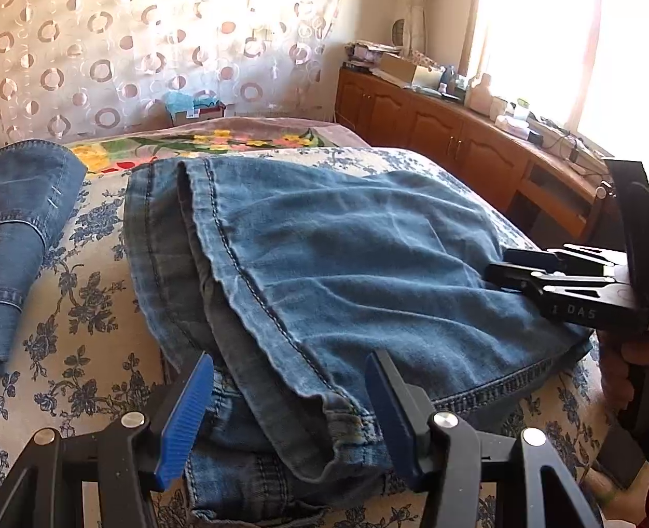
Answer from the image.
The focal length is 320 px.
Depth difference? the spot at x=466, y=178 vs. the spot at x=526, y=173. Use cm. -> 28.2 cm
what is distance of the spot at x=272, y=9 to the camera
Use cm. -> 152.6 cm
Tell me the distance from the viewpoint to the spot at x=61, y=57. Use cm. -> 107.5 cm
